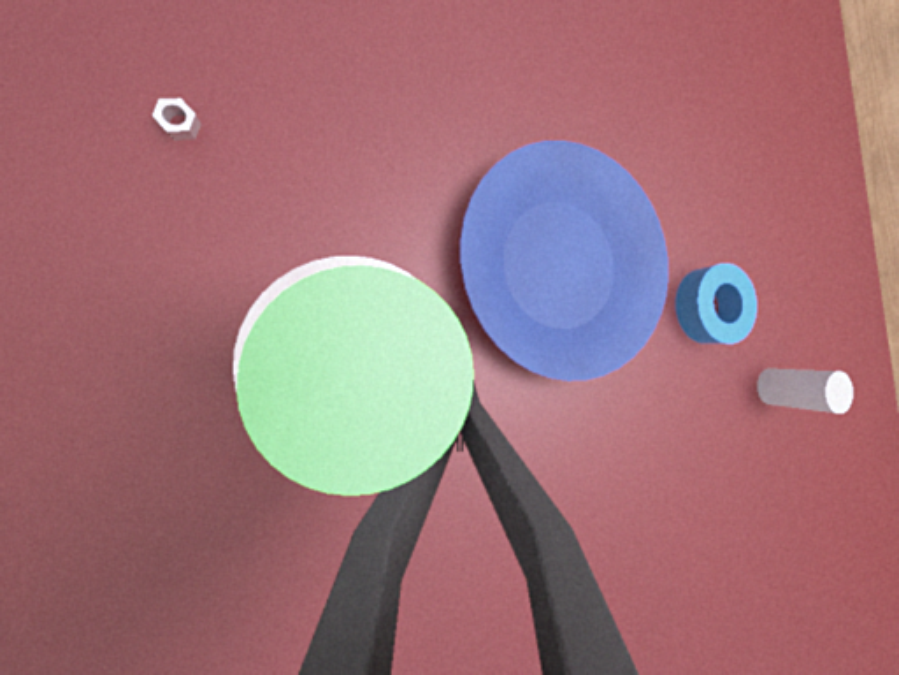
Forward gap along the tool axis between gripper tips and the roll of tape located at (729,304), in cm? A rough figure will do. 15 centimeters in the pointing direction.
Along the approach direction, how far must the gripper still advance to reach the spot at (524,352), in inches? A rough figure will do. Close to 3 inches.
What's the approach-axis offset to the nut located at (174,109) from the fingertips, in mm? Close to 96 millimeters.
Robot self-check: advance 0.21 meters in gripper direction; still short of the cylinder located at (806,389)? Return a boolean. False
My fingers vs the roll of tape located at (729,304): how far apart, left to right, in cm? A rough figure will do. It's 22 centimeters to the right.
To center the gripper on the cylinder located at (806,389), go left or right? Right, that's it.
